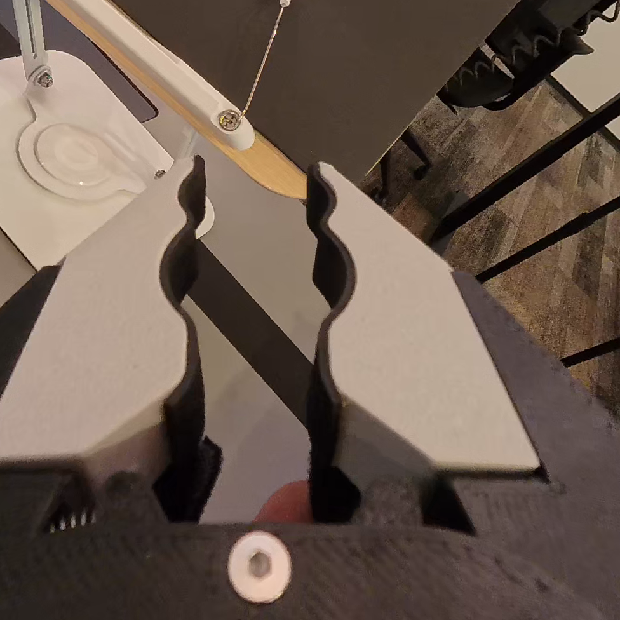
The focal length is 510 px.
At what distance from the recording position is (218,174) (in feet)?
1.577

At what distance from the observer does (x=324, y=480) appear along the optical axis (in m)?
0.340

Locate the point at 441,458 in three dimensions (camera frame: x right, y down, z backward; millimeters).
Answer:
(16, 17, -70)

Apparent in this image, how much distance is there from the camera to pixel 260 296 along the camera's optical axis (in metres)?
0.448

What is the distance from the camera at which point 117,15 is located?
0.231 metres

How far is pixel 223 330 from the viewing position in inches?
16.21

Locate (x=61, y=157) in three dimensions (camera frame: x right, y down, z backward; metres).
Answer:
(-0.198, -0.122, -0.373)

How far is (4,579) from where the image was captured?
51mm

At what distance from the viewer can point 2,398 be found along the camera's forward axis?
2.73 inches

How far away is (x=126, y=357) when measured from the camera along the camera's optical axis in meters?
0.076

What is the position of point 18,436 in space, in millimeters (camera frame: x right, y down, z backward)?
(-38, 15, -66)

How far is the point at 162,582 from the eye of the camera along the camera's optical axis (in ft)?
0.173
